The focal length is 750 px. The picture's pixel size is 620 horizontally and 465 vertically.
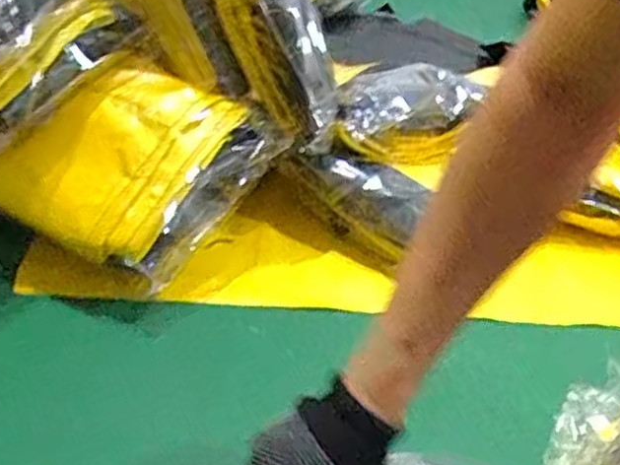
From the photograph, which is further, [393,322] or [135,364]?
[135,364]

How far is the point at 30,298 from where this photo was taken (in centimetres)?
71.5

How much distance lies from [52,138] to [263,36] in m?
0.24

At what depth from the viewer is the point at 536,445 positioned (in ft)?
2.44

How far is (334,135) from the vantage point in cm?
83.5

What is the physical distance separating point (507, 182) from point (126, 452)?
0.37 m

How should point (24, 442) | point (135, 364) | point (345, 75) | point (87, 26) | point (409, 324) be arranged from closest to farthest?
point (409, 324) < point (24, 442) < point (135, 364) < point (87, 26) < point (345, 75)

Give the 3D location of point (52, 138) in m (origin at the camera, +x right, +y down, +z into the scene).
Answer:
(-0.257, -0.094, 0.738)

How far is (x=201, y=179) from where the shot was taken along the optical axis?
0.75 m

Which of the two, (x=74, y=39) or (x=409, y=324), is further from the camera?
(x=74, y=39)

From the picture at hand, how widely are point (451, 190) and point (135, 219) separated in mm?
361

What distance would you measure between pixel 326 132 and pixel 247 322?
23.3 cm

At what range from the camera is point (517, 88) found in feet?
1.34

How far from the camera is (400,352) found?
0.45m

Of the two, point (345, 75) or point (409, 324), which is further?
point (345, 75)

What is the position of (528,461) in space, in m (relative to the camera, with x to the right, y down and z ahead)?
(0.207, 0.218, 0.737)

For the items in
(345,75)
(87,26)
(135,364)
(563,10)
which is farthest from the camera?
(345,75)

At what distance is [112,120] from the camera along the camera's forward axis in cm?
76.7

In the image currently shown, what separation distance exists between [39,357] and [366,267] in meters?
0.35

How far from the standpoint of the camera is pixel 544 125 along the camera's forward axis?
415mm

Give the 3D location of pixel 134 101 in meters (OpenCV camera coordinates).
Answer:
(-0.186, -0.138, 0.786)

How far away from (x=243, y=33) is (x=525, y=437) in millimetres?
497

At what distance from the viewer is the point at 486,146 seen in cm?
42.3
